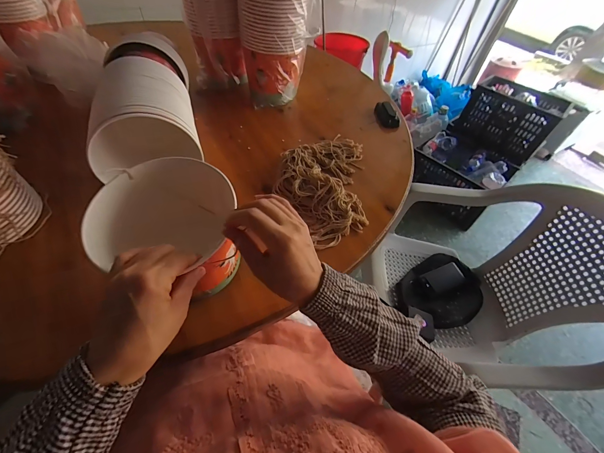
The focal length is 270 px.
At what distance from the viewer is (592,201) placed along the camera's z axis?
25.10 inches

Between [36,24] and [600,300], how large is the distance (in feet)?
4.854

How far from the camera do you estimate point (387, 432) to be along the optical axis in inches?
10.42

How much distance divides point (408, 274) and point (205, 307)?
676mm

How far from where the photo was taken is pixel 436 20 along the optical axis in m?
2.092

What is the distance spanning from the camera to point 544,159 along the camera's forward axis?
190.0 centimetres

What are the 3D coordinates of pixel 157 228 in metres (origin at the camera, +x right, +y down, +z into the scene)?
(-0.184, 0.002, 0.349)

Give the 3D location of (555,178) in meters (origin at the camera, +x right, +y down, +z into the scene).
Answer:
(1.668, -0.320, 1.807)

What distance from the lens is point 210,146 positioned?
2.019 feet

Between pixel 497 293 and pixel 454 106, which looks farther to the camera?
pixel 454 106

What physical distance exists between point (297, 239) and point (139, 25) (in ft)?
4.263

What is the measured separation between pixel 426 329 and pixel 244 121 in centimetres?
71.8

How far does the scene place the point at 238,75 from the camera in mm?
785

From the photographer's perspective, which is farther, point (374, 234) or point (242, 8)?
point (242, 8)

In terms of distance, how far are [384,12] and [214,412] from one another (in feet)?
7.432

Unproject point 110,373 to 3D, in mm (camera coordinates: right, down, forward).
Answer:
(-146, 111, 209)

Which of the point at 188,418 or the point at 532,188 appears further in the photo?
the point at 532,188

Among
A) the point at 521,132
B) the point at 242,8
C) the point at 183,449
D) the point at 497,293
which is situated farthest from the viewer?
the point at 521,132

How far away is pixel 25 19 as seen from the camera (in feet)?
2.183

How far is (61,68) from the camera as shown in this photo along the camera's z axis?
2.040ft

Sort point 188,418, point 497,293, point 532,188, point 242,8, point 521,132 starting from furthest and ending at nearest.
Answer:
1. point 521,132
2. point 497,293
3. point 532,188
4. point 242,8
5. point 188,418

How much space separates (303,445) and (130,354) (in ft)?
0.544

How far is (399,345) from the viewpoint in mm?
301
